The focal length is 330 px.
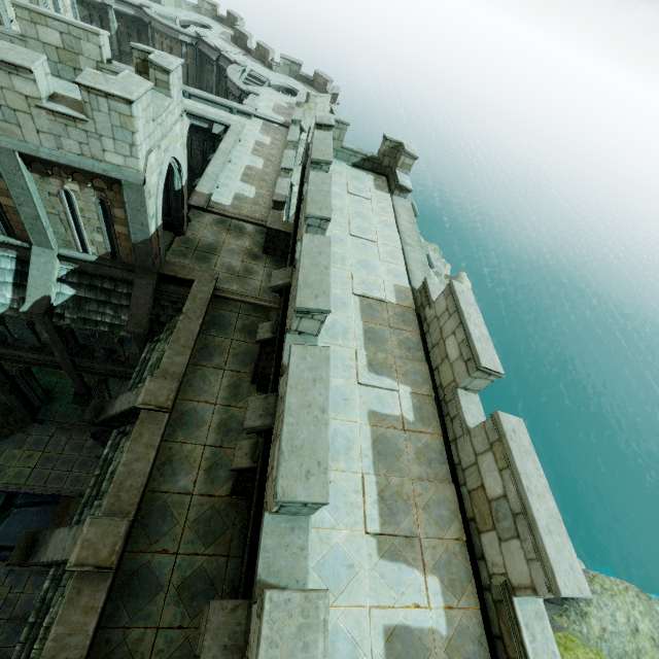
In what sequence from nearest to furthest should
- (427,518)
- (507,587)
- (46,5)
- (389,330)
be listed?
(507,587) → (427,518) → (389,330) → (46,5)

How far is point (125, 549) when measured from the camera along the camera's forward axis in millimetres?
7594

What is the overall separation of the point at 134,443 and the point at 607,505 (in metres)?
62.3

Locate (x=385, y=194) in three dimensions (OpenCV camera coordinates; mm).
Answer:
(2129, -5137, 12500)

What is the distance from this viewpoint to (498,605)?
4.59 m

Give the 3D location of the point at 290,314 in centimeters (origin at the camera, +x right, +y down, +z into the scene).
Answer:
(-76, -29, 645)

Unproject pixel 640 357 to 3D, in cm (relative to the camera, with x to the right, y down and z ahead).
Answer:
(6558, 596, 6938)

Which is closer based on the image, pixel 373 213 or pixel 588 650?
pixel 588 650

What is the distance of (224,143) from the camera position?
20.2m

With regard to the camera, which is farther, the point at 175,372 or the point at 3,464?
the point at 3,464

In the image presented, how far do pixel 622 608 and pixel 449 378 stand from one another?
10350 millimetres

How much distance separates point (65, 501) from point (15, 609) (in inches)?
156

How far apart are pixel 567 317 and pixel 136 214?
86.3 metres

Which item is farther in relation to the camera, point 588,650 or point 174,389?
point 174,389

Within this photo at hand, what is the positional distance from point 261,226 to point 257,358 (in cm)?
916

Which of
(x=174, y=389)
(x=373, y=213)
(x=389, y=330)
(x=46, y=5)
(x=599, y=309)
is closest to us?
(x=389, y=330)

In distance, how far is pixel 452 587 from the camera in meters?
4.86

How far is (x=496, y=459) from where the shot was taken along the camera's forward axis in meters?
5.19

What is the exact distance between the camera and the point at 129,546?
25.1 ft

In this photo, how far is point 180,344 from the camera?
34.5ft

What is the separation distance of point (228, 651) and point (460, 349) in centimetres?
576

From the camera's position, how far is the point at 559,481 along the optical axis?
160 feet

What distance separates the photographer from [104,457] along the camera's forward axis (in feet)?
32.2
